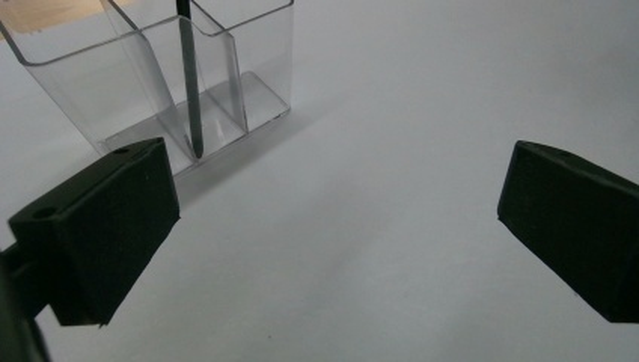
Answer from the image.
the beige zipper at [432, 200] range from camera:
not in the image
pixel [56, 138] / pixel [246, 38] distance:
6.3 in
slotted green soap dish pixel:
slotted green soap dish not found
pixel [110, 331] / pixel [570, 344] distance:
9.6 in
